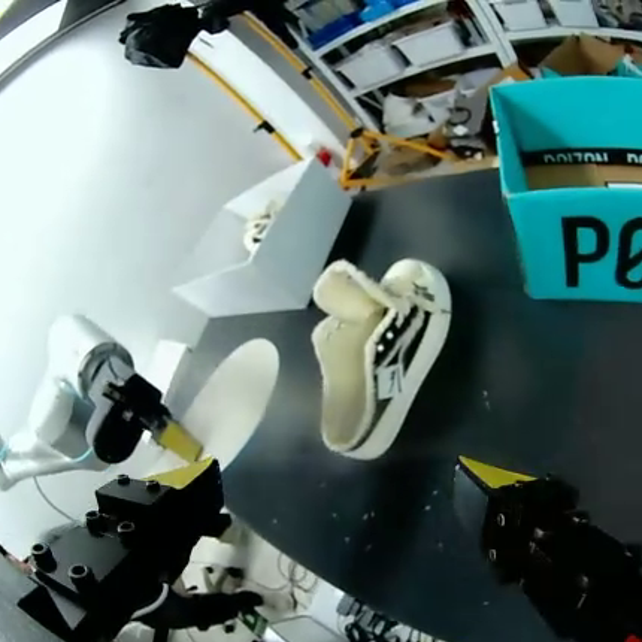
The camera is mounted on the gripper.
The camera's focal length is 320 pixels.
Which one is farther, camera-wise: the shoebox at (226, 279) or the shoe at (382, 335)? the shoebox
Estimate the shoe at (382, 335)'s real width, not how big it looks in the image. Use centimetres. 13.5 centimetres
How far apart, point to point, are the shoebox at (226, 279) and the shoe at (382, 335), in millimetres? 366 millimetres
